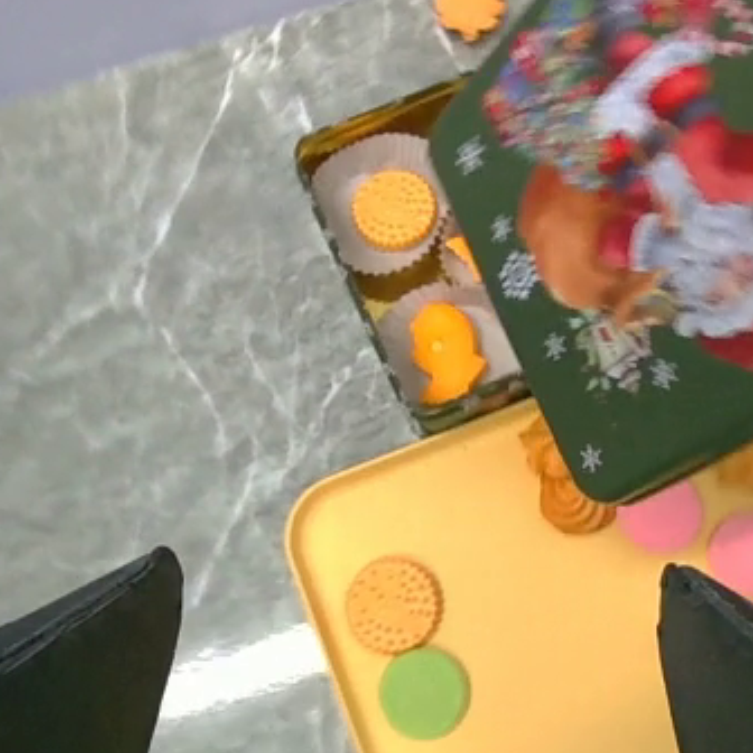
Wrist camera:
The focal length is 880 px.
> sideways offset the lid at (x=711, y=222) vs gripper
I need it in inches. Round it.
3 in to the right
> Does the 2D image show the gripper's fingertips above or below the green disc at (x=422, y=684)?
above
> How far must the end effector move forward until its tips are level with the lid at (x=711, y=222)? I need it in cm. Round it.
14 cm
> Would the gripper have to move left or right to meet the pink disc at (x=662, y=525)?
right
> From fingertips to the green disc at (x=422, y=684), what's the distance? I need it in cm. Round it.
30 cm
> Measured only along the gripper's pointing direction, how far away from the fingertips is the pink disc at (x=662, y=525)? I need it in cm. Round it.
19 cm
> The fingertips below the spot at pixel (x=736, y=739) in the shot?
no
